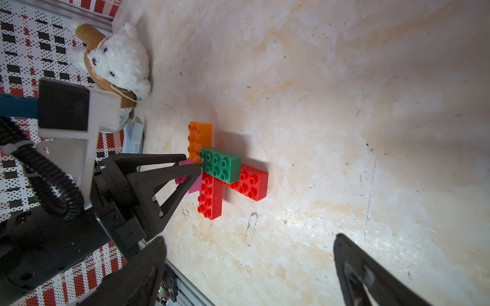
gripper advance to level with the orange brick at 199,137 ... 0.167 m.
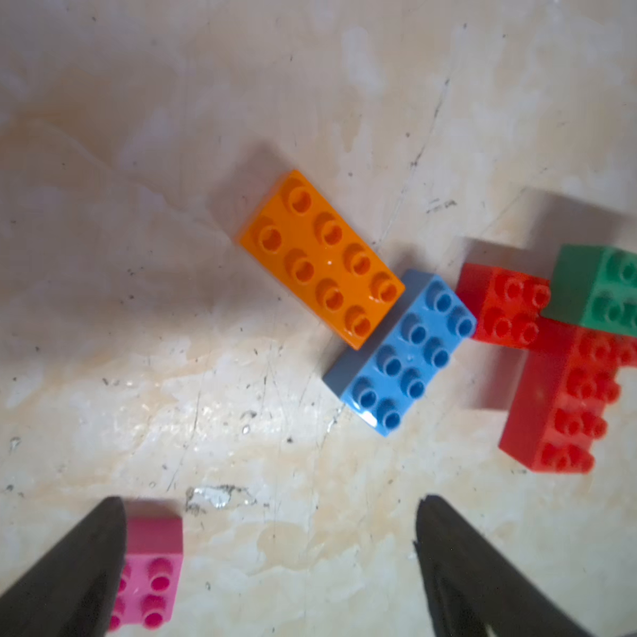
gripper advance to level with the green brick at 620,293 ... 0.078 m.
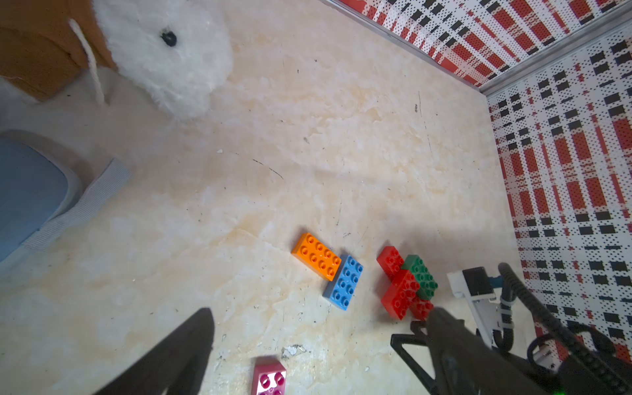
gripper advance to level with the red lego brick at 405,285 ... 0.183 m.
